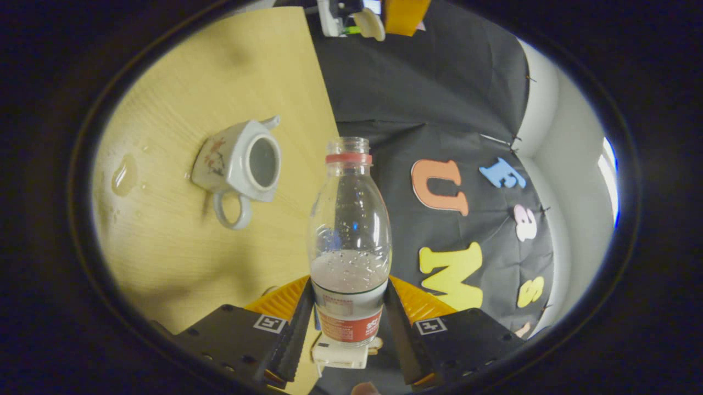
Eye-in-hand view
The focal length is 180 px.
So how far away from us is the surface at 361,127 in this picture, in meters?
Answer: ~0.811 m.
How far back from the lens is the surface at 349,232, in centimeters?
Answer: ~9.8 cm.
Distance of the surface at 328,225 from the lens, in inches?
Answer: ~4.0 in.
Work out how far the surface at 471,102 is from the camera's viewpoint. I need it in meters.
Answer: ~0.732 m.
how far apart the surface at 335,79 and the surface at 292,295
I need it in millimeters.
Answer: ~1090 mm.
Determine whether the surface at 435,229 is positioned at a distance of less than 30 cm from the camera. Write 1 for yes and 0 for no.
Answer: 0
